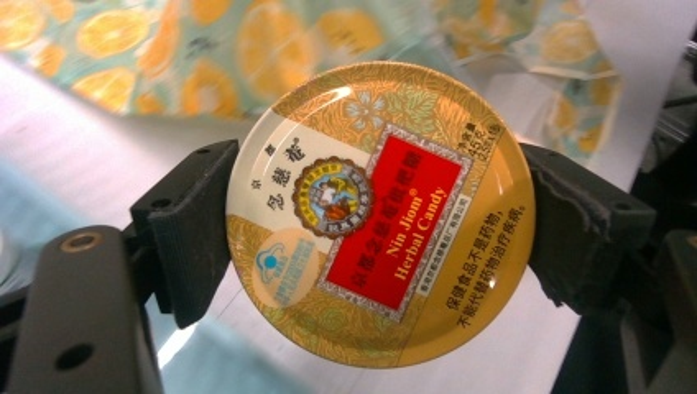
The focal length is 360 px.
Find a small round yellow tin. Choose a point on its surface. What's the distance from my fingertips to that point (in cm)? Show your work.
Where the fingertips would meet: pixel (364, 181), depth: about 10.8 cm
Small round yellow tin: pixel (380, 199), depth: about 7.1 cm
Ahead = object depth - fingertip depth = 7.1 - 10.8 = -3.7 cm
Right of the fingertips: about 0.2 cm
Down from the fingertips: about 0.5 cm
Straight-line distance = sqrt(ahead^2 + right^2 + down^2) = sqrt((-3.7)^2 + 0.2^2 + 0.5^2) = 3.7 cm
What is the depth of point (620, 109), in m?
0.336
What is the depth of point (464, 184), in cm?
7.0
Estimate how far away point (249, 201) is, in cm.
7.2
